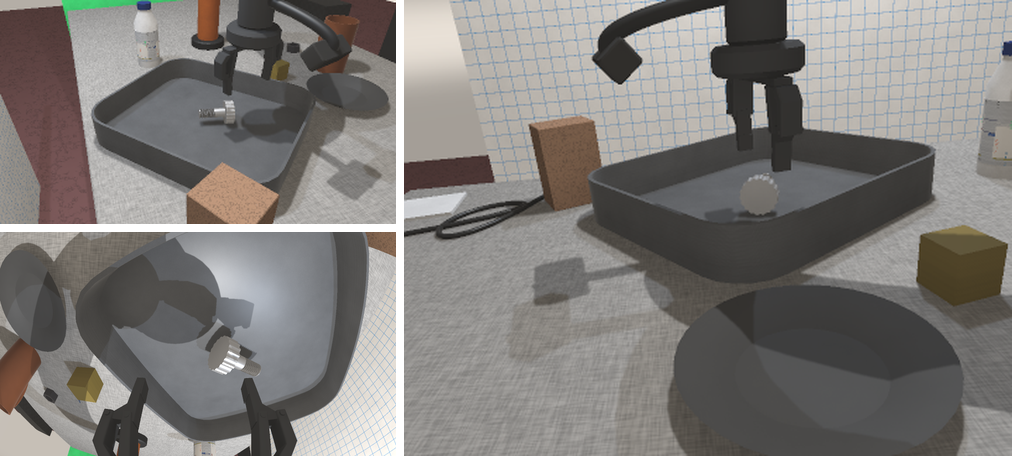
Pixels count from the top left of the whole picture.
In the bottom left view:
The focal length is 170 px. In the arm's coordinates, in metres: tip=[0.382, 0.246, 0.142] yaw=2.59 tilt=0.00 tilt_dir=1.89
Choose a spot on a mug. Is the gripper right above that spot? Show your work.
Mug: at (17, 373)
Spot straight below the gripper: (194, 338)
Gap right in the image ≈ -0.272 m
Gap up in the image ≈ -0.024 m
Image right, in the arm's axes = (cos(yaw), sin(yaw)) = (cos(2.59), sin(2.59)) = (-0.852, 0.524)
Image up, in the arm's axes = (-sin(yaw), cos(yaw)) = (-0.524, -0.852)
Move = gap right × image right + gap up × image up = -0.272 × (-0.852, 0.524) + (-0.024) × (-0.524, -0.852) = (0.244, -0.122) m
Goal = tip + move = (0.382, 0.246) + (0.244, -0.122) = (0.626, 0.124) m
Distance to move = √(0.244² + (-0.122)²) = 0.273 m
Lined up (within 0.02 m)? 0.273 ≥ 0.02, so no
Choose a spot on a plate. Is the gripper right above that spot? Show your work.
Plate: at (31, 301)
Spot straight below the gripper: (194, 338)
Gap right in the image ≈ -0.213 m
Gap up in the image ≈ 0.062 m
Image right, in the arm's axes = (cos(yaw), sin(yaw)) = (cos(2.59), sin(2.59)) = (-0.852, 0.524)
Image up, in the arm's axes = (-sin(yaw), cos(yaw)) = (-0.524, -0.852)
Move = gap right × image right + gap up × image up = -0.213 × (-0.852, 0.524) + 0.062 × (-0.524, -0.852) = (0.149, -0.164) m
Goal = tip + move = (0.382, 0.246) + (0.149, -0.164) = (0.531, 0.082) m
Distance to move = √(0.149² + (-0.164)²) = 0.222 m
Lined up (within 0.02 m)? 0.222 ≥ 0.02, so no
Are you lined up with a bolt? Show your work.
Bolt: at (229, 357)
Spot straight below the gripper: (194, 338)
Gap right in the image ≈ 0.032 m
Gap up in the image ≈ 0.003 m
Image right, in the arm's axes = (cos(yaw), sin(yaw)) = (cos(2.59), sin(2.59)) = (-0.852, 0.524)
Image up, in the arm's axes = (-sin(yaw), cos(yaw)) = (-0.524, -0.852)
Move = gap right × image right + gap up × image up = 0.032 × (-0.852, 0.524) + 0.003 × (-0.524, -0.852) = (-0.029, 0.014) m
Goal = tip + move = (0.382, 0.246) + (-0.029, 0.014) = (0.353, 0.260) m
Distance to move = √((-0.029)² + 0.014²) = 0.032 m
Lined up (within 0.02 m)? 0.032 ≥ 0.02, so no
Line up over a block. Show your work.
Block: at (85, 384)
Spot straight below the gripper: (194, 338)
Gap right in the image ≈ -0.149 m
Gap up in the image ≈ -0.056 m
Image right, in the arm's axes = (cos(yaw), sin(yaw)) = (cos(2.59), sin(2.59)) = (-0.852, 0.524)
Image up, in the arm's axes = (-sin(yaw), cos(yaw)) = (-0.524, -0.852)
Move = gap right × image right + gap up × image up = -0.149 × (-0.852, 0.524) + (-0.056) × (-0.524, -0.852) = (0.156, -0.030) m
Goal = tip + move = (0.382, 0.246) + (0.156, -0.030) = (0.538, 0.216) m
Distance to move = √(0.156² + (-0.030)²) = 0.159 m
Lined up before the move (within 0.02 m)? 0.159 ≥ 0.02, so no
